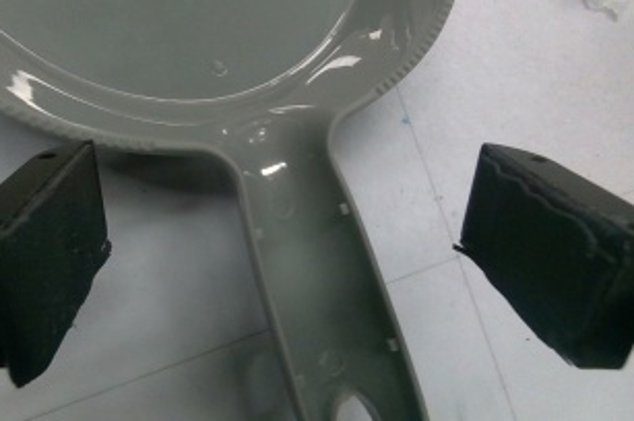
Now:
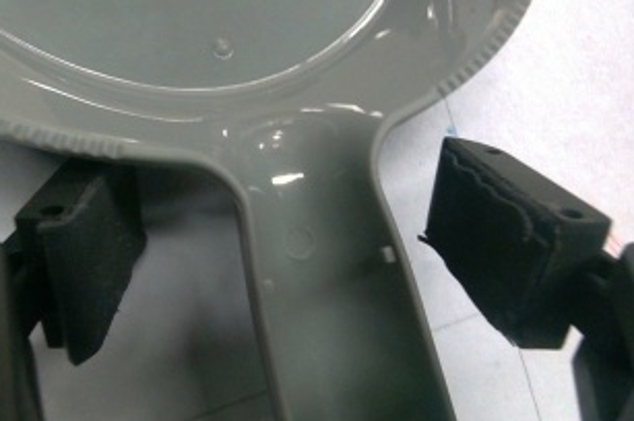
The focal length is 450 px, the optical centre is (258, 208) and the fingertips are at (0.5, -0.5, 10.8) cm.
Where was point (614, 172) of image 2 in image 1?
[545, 146]
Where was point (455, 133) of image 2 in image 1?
[409, 122]
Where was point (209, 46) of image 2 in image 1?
[209, 67]
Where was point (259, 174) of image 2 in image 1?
[250, 160]
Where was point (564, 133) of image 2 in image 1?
[501, 117]
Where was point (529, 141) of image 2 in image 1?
[472, 125]
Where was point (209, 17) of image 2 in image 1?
[205, 41]
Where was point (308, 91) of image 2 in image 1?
[287, 95]
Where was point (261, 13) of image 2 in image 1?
[246, 35]
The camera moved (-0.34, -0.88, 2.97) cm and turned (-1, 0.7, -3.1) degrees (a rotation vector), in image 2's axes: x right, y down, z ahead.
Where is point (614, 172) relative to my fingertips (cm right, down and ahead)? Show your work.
Same point in image 1: (545, 146)
Lens distortion: small
Corrected for the turn = (545, 146) rotated by (1, -0.7, 3.1) degrees = (541, 154)
Disparity in x = 541 - 614 = -73 px
Pixels from centre = 541 - 258 = 283 px
Depth = (focal length * move right - pixels from centre * move ahead) / disparity = (450 * (-0.34) - 283 * 2.97) / (-73) = (-153 - 840.51) / (-73) = -993.51 / (-73) = 13.6 cm
Right of the camera = (x - centre x) * depth / focal length = (614 - 258) * 13.6 / 450 = 10.8 cm
Down from the camera = (y - centre y) * depth / focal length = (172 - 208) * 13.6 / 450 = -1.1 cm
From the fingertips = (right, down, depth) - fingertips = (10.8, -1.1, 13.6) - (0.5, -0.5, 10.8) = (10.3, -0.6, 2.8) cm
If I closed now, would that point be between the fingertips? no
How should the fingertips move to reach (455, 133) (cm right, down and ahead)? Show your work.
Same point in image 1: (409, 122)
Lens distortion: small
Corrected for the turn = (409, 122) rotated by (1, -0.7, 3.1) degrees = (408, 122)
Disparity in x = 408 - 455 = -47 px
Pixels from centre = 408 - 258 = 150 px
Depth = (focal length * move right - pixels from centre * move ahead) / disparity = (450 * (-0.34) - 150 * 2.97) / (-47) = (-153 - 445.5) / (-47) = -598.5 / (-47) = 12.7 cm
Right of the camera = (x - centre x) * depth / focal length = (455 - 258) * 12.7 / 450 = 5.6 cm
Down from the camera = (y - centre y) * depth / focal length = (133 - 208) * 12.7 / 450 = -2.1 cm
From the fingertips = (right, down, depth) - fingertips = (5.6, -2.1, 12.7) - (0.5, -0.5, 10.8) = (5.1, -1.6, 1.9) cm
If I closed now, would that point be between the fingertips? no
